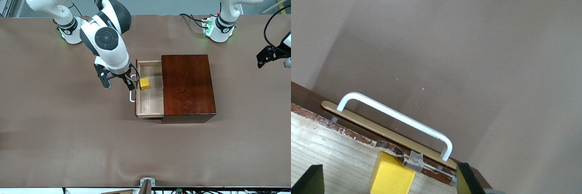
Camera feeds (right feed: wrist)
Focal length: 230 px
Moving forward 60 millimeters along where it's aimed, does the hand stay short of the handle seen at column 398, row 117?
Yes.
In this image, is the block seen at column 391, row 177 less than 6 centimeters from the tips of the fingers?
No.
